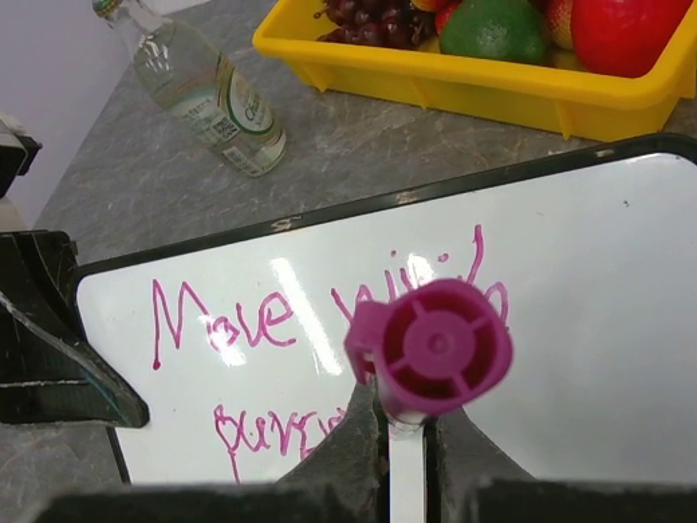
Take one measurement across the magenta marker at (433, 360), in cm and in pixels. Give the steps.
True span ≈ 1.5 cm
Edges: (407, 294), (454, 410)
Apparent span = √((454 - 407)² + (410 - 294)²) = 125 px
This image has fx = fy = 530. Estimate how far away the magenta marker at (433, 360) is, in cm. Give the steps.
Depth = focal length · true span / apparent span = 530 · 1.5 / 125 = 6.4 cm
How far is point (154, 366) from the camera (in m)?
0.254
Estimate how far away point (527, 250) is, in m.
0.172
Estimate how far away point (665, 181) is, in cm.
15.3
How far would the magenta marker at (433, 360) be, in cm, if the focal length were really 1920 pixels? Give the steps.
Depth = focal length · true span / apparent span = 1920 · 1.5 / 125 = 23.0 cm
